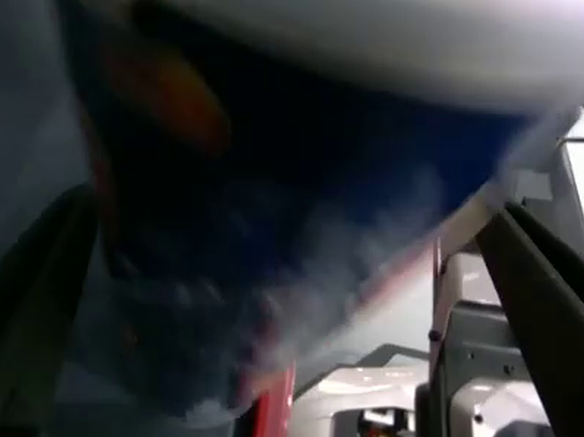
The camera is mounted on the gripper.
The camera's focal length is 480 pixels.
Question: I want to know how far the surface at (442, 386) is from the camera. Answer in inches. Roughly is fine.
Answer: It's roughly 17 inches from the lens.

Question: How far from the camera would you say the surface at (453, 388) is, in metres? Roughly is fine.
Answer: That's 0.44 metres.

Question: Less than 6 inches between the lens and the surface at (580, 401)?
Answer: yes

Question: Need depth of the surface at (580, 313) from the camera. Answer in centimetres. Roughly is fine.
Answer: 9 centimetres or so.

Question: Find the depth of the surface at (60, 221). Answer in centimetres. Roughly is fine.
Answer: Roughly 10 centimetres.

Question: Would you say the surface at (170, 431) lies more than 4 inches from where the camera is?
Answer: yes

